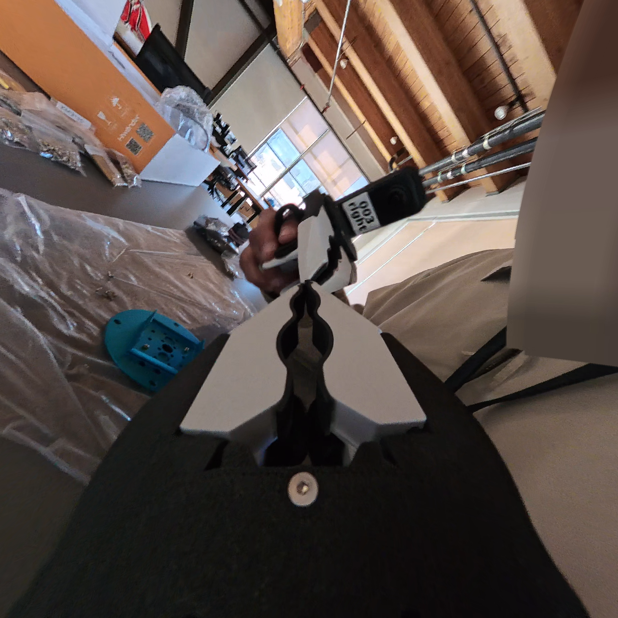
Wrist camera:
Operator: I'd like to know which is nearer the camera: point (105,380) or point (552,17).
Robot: point (105,380)
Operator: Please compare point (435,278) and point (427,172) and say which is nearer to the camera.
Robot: point (435,278)
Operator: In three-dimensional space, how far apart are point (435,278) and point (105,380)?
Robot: 41.0 centimetres
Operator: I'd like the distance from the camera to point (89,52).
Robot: 30.7 centimetres
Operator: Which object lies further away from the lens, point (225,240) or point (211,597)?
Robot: point (225,240)
